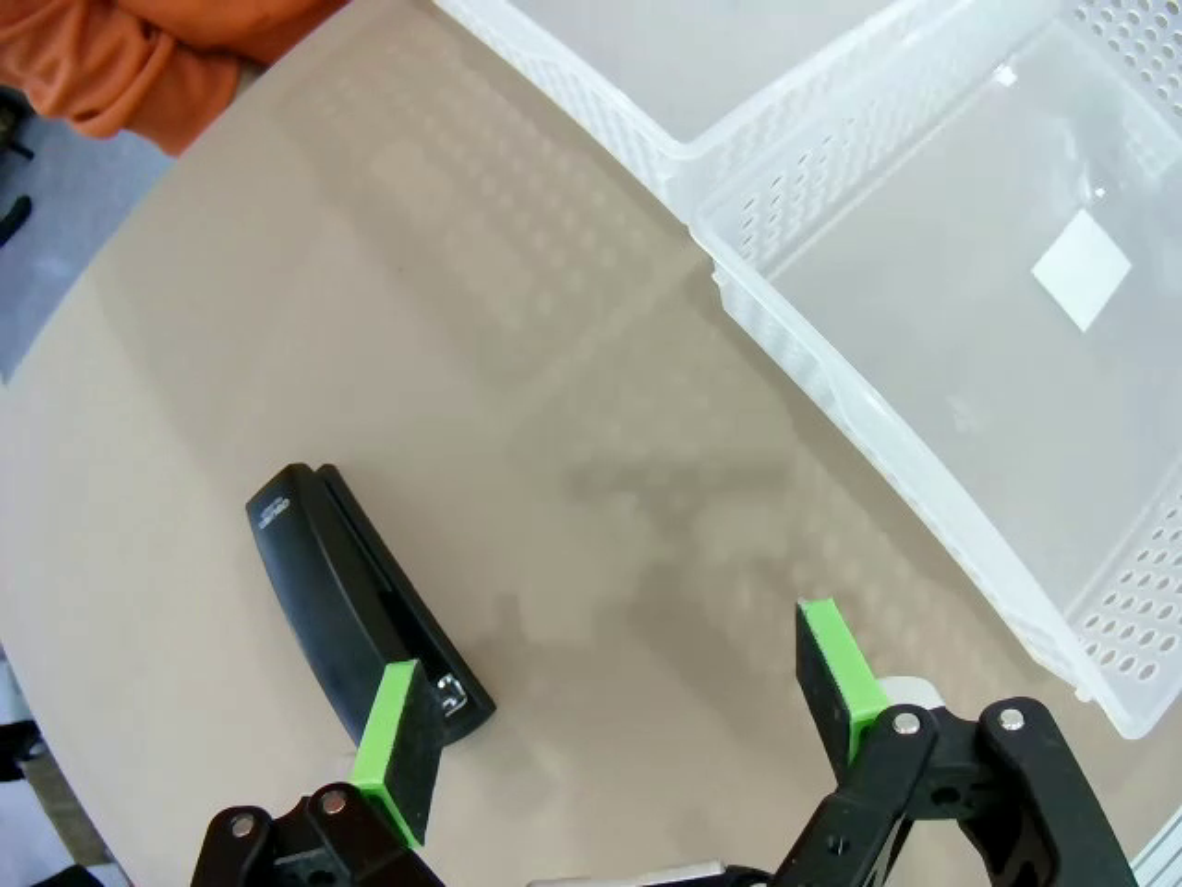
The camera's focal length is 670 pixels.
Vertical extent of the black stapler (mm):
51
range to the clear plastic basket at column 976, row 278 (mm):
234
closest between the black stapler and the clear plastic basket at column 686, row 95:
black stapler
